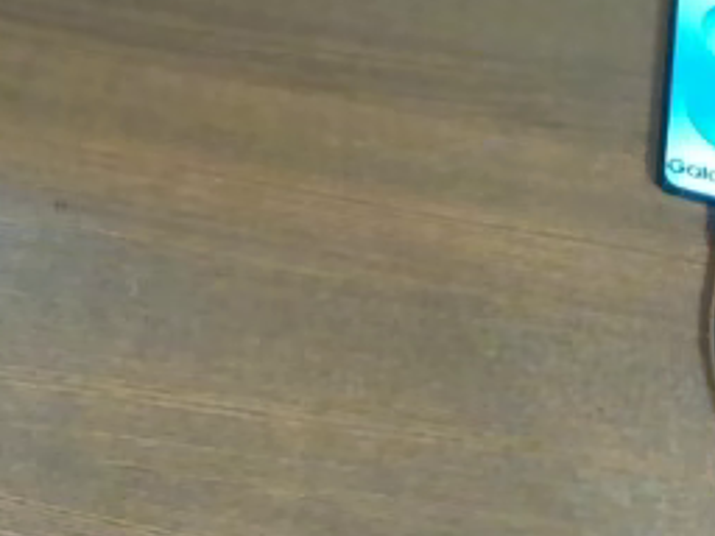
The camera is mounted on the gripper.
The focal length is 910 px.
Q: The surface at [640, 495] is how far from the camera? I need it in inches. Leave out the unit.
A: 15.9
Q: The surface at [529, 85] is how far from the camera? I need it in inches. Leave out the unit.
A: 18.7
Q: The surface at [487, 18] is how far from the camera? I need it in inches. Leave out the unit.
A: 19.2
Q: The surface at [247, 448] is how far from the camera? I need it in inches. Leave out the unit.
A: 15.1
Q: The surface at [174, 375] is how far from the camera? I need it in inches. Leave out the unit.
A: 15.4
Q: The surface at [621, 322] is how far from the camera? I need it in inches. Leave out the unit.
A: 17.0
